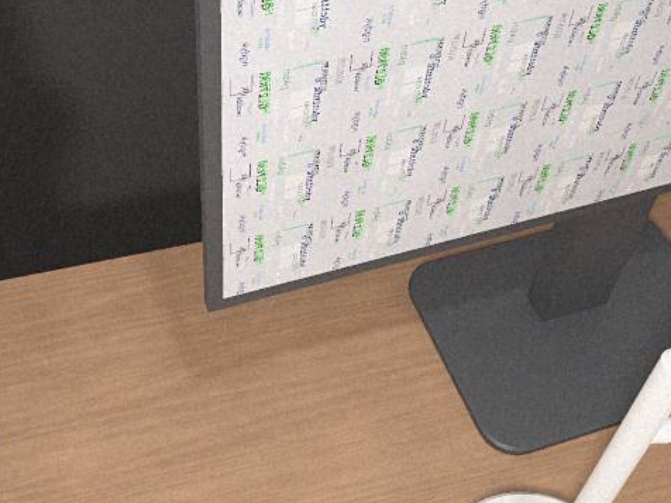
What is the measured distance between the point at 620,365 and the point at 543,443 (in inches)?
3.62

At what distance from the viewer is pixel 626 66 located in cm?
56.2

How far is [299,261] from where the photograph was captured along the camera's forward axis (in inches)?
23.28

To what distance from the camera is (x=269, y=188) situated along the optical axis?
53.1cm

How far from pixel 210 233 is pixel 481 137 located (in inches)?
6.07

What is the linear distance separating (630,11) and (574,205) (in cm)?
15.5

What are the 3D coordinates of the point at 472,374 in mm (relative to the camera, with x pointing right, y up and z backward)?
(98, -88, -753)

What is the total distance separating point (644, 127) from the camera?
0.614m

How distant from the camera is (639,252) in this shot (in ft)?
2.740

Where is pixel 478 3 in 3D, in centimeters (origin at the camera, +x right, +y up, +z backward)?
(6.6, 11.5, -48.3)

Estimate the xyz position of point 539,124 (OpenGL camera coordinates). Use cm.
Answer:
(11.2, 7.0, -57.4)

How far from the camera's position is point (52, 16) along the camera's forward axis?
0.942 metres

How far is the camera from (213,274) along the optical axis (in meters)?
0.572

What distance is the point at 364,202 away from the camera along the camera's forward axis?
0.570 m

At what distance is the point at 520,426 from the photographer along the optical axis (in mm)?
730
